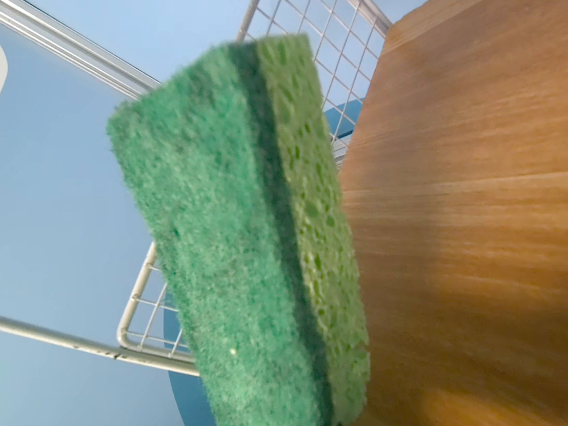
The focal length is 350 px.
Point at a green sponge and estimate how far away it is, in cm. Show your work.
Pixel: (221, 143)
Opposite edges: (197, 60), (335, 424)
Size in the image = √((335 − 197)² + (424 − 60)²) = 389 px
Actual size ≈ 7.8 cm
Depth = focal length × actual size / size in the image = 350 × 7.8 / 389 = 7.0 cm
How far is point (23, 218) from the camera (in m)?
0.513
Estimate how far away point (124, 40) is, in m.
0.515
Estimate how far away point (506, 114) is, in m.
0.108
